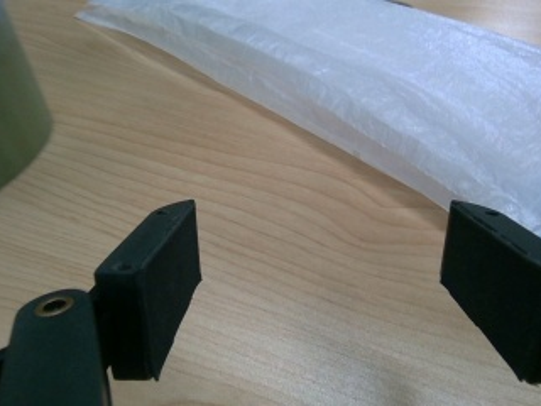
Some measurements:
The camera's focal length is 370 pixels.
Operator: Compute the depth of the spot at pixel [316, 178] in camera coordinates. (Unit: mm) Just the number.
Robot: 200
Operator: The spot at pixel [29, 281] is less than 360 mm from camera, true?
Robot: yes
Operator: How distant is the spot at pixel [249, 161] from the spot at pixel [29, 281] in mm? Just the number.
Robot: 120
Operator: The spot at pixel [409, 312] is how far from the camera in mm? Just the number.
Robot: 143
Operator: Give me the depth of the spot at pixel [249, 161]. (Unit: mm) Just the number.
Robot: 214
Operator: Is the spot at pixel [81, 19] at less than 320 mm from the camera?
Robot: no
